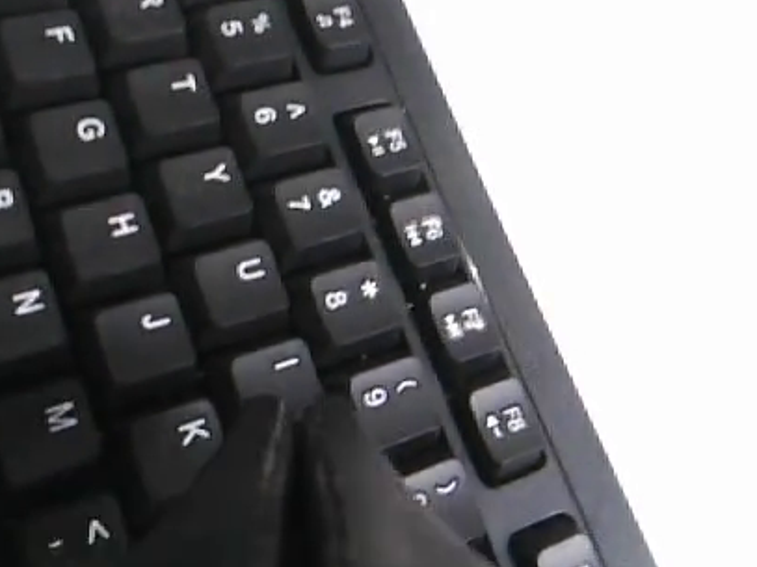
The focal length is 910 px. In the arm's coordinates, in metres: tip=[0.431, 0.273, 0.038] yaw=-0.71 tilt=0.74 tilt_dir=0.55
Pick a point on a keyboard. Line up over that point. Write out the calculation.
Keyboard: pixel (82, 160)
Going straight down, the gripper lands at: (238, 524)
Gap right in the picture: about -0.029 m
Gap up in the picture: about 0.060 m
Picture right, in the arm's axes = (cos(yaw), sin(yaw)) = (cos(-0.71), sin(-0.71)) = (0.758, -0.652)
Picture up, in the arm's axes = (-sin(yaw), cos(yaw)) = (0.652, 0.758)
Move = gap right * picture right + gap up * picture up = -0.029 * (0.758, -0.652) + 0.060 * (0.652, 0.758) = (0.017, 0.064) m
Target = tip + move = (0.431, 0.273) + (0.017, 0.064) = (0.448, 0.337) m
Distance to move = sqrt(0.017^2 + 0.064^2) = 0.066 m
Lined up to begin with (within 0.02 m)? 0.066 >= 0.02, so no
